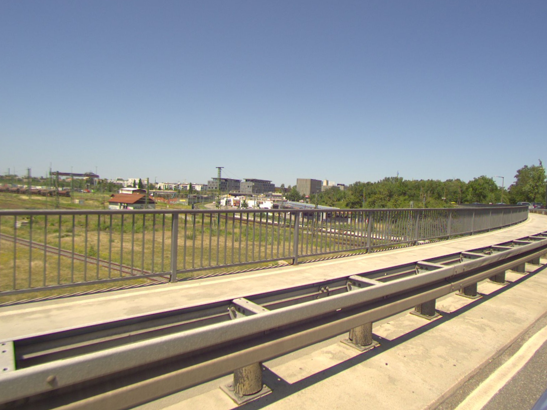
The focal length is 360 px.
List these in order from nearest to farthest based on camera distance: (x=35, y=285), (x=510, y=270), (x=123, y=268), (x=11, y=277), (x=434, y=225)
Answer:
1. (x=510, y=270)
2. (x=434, y=225)
3. (x=35, y=285)
4. (x=11, y=277)
5. (x=123, y=268)

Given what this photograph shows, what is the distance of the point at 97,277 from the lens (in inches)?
1441

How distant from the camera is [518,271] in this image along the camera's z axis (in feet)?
22.0

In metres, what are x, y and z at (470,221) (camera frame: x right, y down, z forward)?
(6.98, 0.56, 12.46)

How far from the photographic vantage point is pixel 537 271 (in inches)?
268

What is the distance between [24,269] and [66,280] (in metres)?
7.68

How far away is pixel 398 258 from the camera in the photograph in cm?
749

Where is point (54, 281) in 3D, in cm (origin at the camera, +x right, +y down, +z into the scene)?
(-2116, 710, 3479)

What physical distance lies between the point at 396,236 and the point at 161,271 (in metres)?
36.7

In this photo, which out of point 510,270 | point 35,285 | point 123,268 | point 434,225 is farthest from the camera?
point 123,268

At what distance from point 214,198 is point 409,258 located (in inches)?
2808

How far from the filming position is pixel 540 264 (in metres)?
7.46

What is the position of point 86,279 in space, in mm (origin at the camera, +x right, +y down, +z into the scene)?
(-18541, 7152, 35759)

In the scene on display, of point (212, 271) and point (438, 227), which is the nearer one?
point (438, 227)

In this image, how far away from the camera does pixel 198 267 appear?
1685 inches

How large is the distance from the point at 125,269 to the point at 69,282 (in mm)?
8529

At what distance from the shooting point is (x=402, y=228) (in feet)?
29.7

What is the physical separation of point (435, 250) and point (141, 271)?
1525 inches

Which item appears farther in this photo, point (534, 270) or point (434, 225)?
point (434, 225)

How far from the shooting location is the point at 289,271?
43226 millimetres

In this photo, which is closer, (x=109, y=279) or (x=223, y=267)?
(x=109, y=279)

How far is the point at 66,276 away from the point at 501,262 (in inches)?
1583

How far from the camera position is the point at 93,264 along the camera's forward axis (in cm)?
4235
